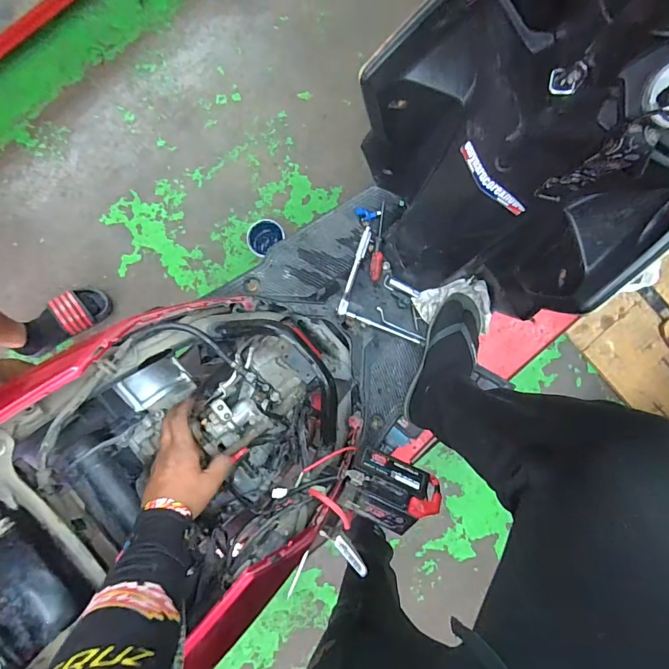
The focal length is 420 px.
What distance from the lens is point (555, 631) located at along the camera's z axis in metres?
0.363

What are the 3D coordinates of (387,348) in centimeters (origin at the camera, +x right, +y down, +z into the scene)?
(10.5, 2.7, 82.6)

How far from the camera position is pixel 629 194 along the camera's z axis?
19.72 inches

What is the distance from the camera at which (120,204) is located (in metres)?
1.282

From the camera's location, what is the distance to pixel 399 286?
0.833 meters

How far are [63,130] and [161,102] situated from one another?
0.324 m

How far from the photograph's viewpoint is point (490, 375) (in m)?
1.070

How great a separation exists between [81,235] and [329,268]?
0.897 m

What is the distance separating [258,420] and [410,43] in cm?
53.7

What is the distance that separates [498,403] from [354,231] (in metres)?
0.501

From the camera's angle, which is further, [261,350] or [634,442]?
[261,350]

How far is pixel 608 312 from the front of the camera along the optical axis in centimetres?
123.2

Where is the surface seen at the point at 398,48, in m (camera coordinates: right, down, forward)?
(0.076, -0.341, 0.504)

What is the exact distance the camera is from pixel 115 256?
4.186 ft

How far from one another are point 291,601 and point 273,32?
172.2cm

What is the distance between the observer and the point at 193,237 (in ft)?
4.215

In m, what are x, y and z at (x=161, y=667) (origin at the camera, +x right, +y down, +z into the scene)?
(-0.129, 0.248, 0.315)

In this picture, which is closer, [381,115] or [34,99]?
[381,115]

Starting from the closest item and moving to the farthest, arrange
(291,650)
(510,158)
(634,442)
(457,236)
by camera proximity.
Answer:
(634,442), (510,158), (457,236), (291,650)

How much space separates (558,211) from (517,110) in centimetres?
15.1

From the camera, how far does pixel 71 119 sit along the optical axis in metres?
1.324

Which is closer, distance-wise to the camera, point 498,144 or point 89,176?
point 498,144

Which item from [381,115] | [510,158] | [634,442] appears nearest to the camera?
[634,442]
